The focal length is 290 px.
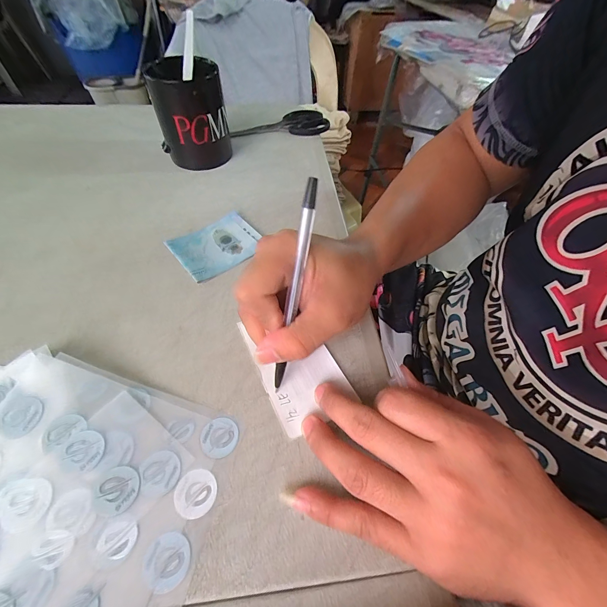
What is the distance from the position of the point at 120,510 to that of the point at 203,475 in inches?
1.83

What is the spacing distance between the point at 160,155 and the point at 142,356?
1.009 ft

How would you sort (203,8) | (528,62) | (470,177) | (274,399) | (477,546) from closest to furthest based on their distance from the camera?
1. (477,546)
2. (274,399)
3. (528,62)
4. (470,177)
5. (203,8)

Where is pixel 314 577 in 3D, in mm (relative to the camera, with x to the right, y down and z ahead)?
(6, 146, 156)

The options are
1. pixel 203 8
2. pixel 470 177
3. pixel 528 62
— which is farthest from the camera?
pixel 203 8

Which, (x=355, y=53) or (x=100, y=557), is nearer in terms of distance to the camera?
(x=100, y=557)

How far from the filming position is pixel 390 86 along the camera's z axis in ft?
3.37

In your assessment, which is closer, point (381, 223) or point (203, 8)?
point (381, 223)

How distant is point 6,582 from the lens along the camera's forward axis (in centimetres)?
14.7

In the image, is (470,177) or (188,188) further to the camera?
(188,188)

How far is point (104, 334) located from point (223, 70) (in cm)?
78.4

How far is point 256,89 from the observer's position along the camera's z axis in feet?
2.67

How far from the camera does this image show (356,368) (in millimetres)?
227

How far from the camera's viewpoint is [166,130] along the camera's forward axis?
0.34 metres

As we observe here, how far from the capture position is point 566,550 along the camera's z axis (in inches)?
5.67

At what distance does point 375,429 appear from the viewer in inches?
6.37

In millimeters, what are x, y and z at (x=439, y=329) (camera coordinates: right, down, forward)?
(170, 32, 365)

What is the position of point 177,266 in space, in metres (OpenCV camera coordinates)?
(-0.119, -0.035, 0.275)

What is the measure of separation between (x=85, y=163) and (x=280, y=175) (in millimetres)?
250

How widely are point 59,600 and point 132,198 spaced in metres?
0.34

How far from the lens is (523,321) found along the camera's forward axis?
260mm

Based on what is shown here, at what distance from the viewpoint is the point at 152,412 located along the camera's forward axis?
19.9cm

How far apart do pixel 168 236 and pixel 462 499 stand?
12.37 inches
